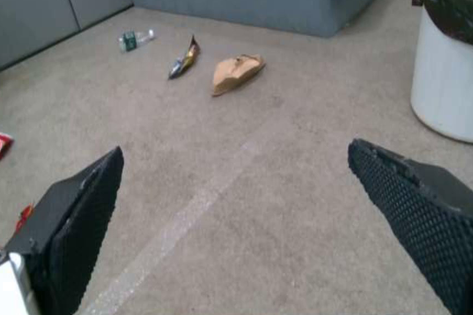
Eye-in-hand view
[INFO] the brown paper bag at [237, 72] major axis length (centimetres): 17.2
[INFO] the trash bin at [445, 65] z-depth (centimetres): 49.0
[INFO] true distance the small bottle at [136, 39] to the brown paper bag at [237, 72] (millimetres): 647
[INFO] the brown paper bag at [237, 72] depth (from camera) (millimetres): 795
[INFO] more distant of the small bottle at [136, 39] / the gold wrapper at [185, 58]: small bottle
